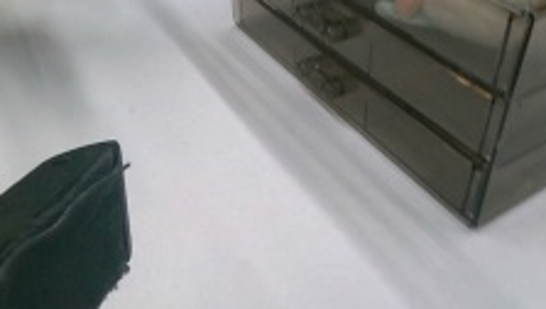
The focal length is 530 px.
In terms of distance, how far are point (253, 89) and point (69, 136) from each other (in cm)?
10.5

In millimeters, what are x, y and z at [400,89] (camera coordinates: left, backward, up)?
(-59, -239, 30)

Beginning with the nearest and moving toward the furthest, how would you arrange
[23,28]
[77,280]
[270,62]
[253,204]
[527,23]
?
[77,280] → [527,23] → [253,204] → [270,62] → [23,28]

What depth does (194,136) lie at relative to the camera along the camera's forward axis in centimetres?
29.2

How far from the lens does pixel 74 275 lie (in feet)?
0.25

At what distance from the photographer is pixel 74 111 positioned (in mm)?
315

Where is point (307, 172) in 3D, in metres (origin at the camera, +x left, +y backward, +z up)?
(-0.018, -0.264, -0.009)

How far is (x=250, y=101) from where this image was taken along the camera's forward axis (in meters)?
0.31

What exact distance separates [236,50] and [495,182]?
0.20 m

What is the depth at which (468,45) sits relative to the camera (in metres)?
0.19

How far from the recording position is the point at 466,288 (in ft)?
0.68

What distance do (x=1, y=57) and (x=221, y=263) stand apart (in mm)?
237

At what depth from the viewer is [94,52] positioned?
365mm

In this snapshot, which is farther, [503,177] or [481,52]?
[503,177]

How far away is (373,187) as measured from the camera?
25.4 centimetres

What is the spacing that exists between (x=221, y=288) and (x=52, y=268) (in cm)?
15.1

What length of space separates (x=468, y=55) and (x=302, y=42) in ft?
0.41

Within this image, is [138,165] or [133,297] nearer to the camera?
[133,297]

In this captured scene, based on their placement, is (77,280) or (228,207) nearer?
(77,280)

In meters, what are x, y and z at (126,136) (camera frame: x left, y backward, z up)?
(0.079, -0.295, 0.010)

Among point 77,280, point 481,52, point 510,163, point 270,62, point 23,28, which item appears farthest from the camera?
point 23,28

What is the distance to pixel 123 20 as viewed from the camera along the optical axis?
0.40 m

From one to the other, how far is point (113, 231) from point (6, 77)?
303 mm
